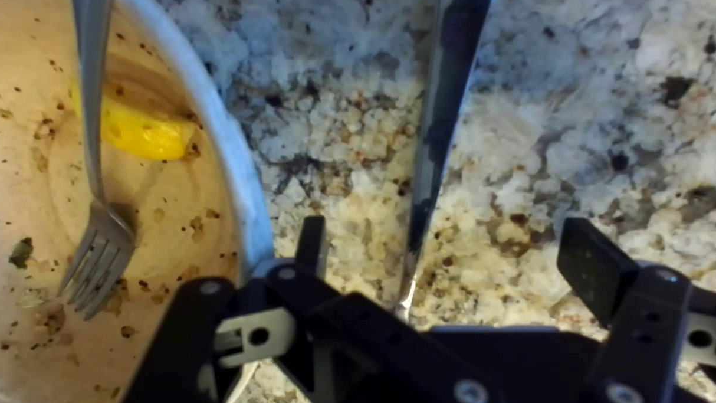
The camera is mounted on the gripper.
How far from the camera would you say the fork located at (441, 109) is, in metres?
0.164 m
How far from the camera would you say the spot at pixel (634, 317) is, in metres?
0.090 m
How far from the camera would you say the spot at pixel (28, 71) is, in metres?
0.186 m
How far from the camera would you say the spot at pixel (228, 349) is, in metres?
0.111 m
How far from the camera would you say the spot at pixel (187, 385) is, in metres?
0.079 m
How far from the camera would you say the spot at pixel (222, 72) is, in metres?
0.185 m
